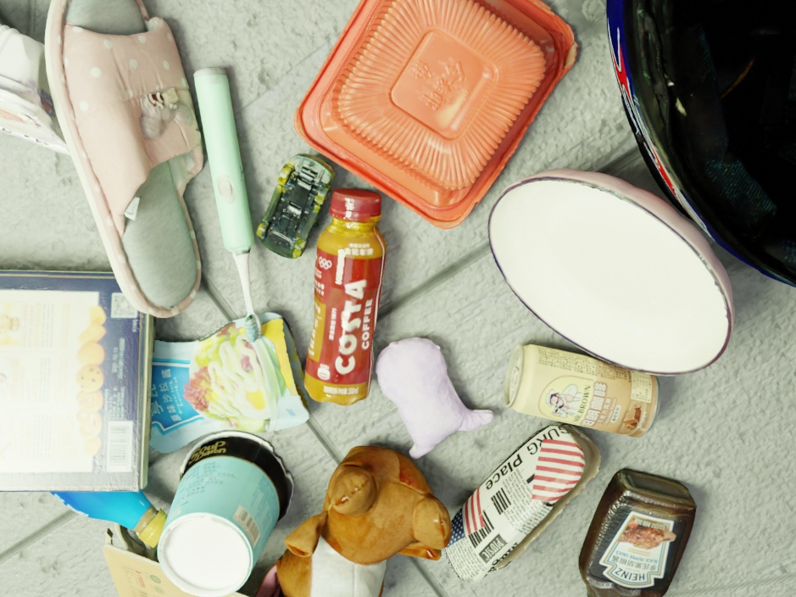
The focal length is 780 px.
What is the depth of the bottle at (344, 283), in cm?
64.3
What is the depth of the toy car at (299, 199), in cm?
63.5
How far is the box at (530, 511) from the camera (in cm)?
66.9
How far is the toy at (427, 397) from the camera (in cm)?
67.0
